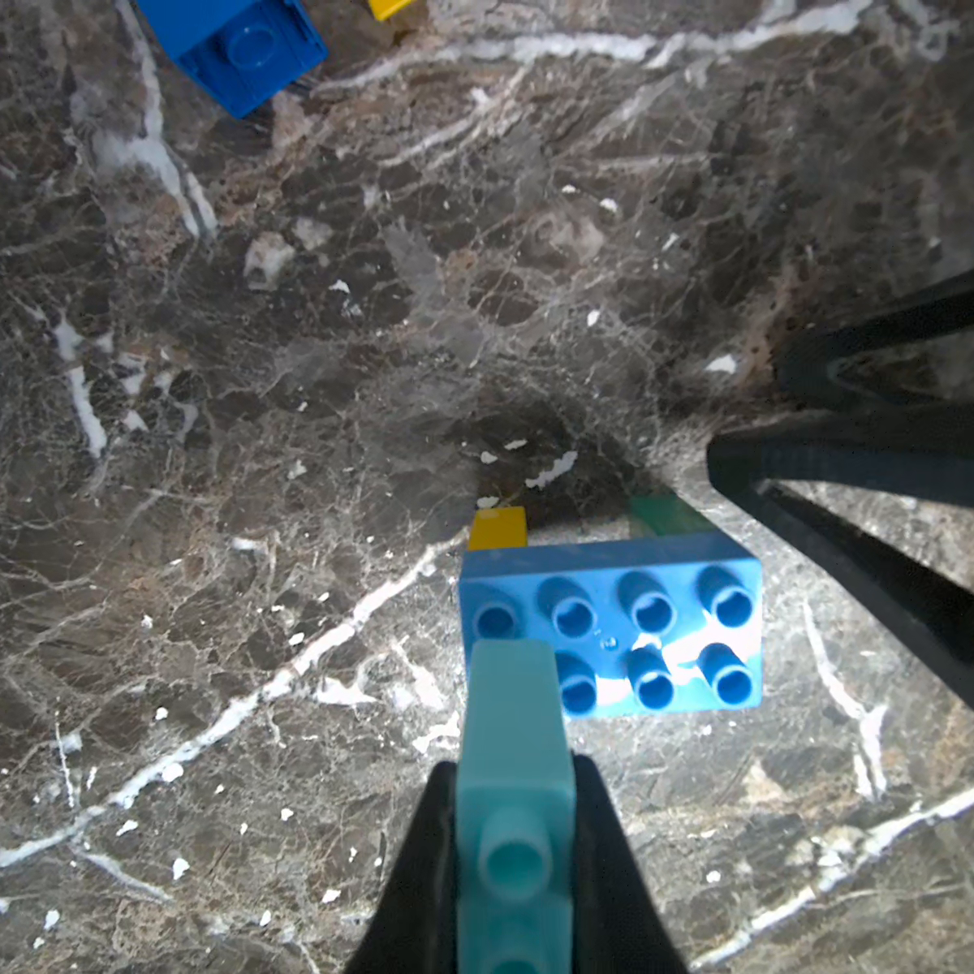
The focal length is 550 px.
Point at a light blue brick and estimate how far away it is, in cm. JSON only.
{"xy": [655, 590], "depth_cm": 11.0}
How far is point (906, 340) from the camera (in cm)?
13.3
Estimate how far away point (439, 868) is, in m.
0.064
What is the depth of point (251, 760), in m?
0.188
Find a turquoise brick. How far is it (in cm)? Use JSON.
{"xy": [510, 717], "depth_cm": 8.3}
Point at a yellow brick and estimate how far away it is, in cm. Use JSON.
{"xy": [497, 527], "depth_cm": 15.4}
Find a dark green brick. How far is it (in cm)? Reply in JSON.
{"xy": [662, 518], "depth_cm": 14.7}
